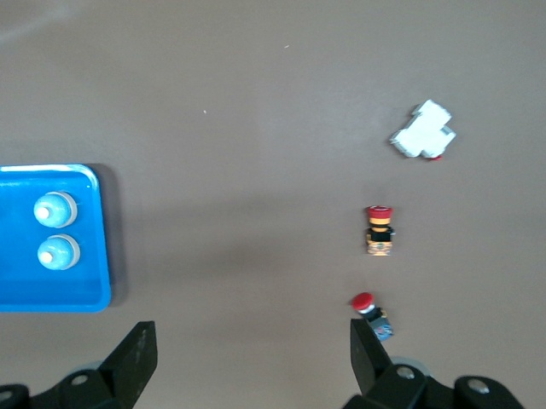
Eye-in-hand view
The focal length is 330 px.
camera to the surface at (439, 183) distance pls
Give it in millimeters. around 529 millimetres
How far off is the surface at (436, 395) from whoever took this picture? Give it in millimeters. around 100 millimetres
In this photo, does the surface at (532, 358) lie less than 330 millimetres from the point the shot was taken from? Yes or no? no
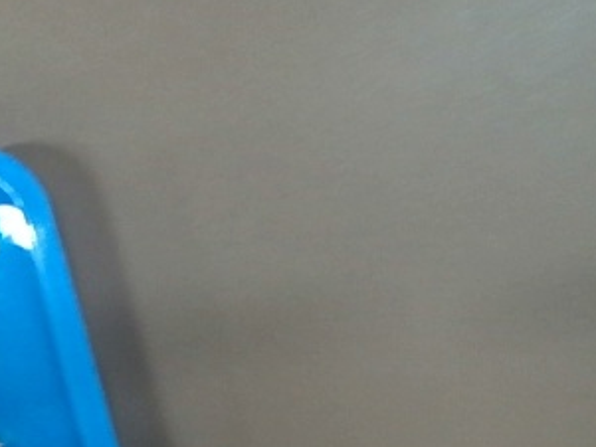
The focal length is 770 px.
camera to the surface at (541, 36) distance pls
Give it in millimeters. around 351 millimetres
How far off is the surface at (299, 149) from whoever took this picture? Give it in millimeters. around 359 millimetres
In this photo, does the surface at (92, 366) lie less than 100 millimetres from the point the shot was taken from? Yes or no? no
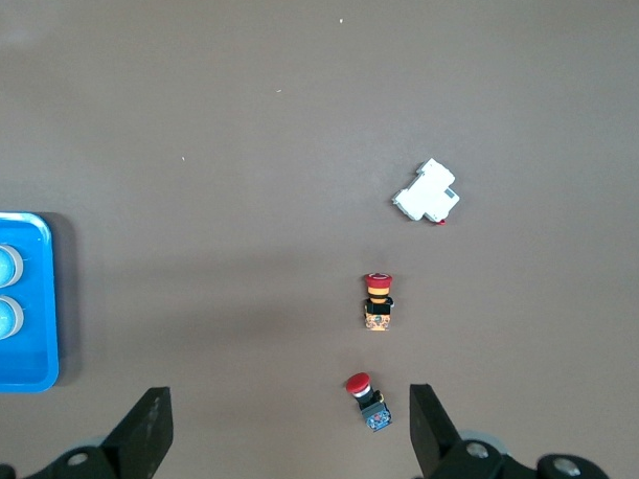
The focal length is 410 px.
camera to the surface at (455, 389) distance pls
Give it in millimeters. around 600 millimetres
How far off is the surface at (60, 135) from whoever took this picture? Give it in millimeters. around 581 millimetres
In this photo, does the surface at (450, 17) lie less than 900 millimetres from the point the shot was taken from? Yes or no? yes
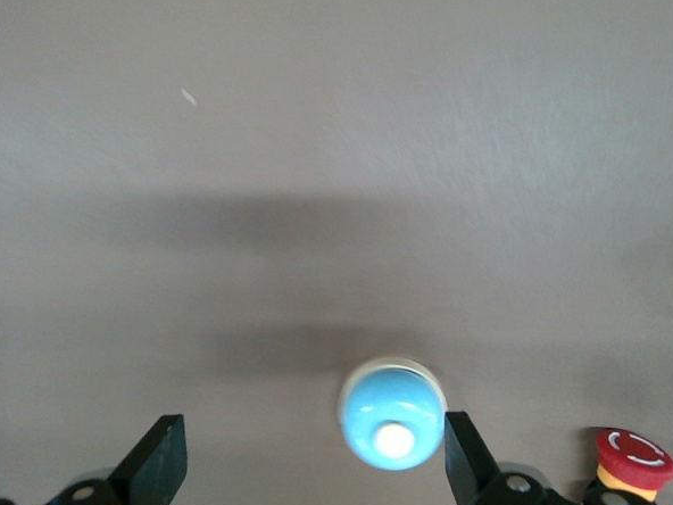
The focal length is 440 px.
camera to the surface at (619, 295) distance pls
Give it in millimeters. around 248 millimetres
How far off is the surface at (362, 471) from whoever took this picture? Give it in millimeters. around 284 millimetres
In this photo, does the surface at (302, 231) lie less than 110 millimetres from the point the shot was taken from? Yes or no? no
